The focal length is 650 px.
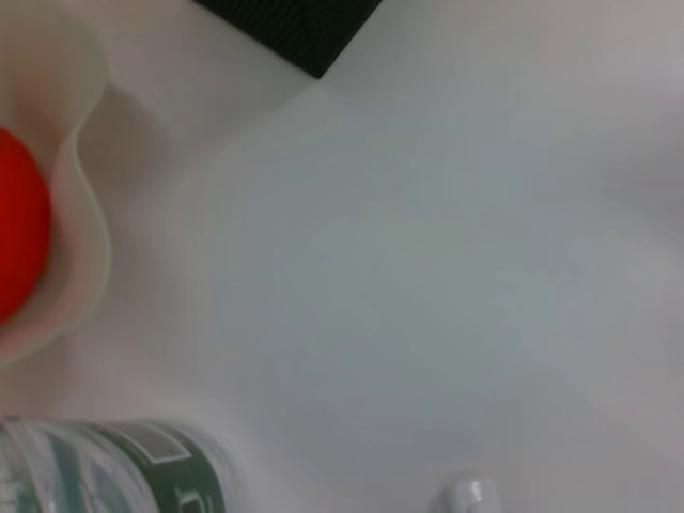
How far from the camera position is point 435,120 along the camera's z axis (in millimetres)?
247

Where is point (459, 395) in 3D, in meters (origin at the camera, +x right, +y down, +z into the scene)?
(0.042, 0.046, 0.220)

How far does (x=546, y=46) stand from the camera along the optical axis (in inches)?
9.88

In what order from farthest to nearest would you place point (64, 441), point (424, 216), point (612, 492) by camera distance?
1. point (424, 216)
2. point (612, 492)
3. point (64, 441)

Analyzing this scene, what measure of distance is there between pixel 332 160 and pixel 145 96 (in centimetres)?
8.0

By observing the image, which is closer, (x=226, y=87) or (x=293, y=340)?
(x=293, y=340)

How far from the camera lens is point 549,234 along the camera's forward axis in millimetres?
232

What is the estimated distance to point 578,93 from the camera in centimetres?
24.5

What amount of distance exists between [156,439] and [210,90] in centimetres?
14.3

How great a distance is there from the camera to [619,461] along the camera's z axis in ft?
0.692

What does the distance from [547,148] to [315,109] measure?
88mm

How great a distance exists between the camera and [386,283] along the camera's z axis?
0.232m

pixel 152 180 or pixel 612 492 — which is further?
pixel 152 180

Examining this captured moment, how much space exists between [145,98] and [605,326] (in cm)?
19.1

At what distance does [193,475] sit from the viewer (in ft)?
0.573

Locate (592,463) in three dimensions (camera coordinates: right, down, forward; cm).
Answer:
(8.3, 6.6, 21.1)

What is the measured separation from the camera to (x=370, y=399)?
0.222 meters

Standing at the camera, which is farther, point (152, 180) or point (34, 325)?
point (152, 180)

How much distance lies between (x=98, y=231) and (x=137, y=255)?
4.9 centimetres

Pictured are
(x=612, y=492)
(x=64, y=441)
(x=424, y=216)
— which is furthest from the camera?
(x=424, y=216)

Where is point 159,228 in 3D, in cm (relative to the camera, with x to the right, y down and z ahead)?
(-6.5, -1.2, 24.4)

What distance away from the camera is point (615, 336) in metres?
0.221

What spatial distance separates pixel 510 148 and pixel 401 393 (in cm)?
9.9
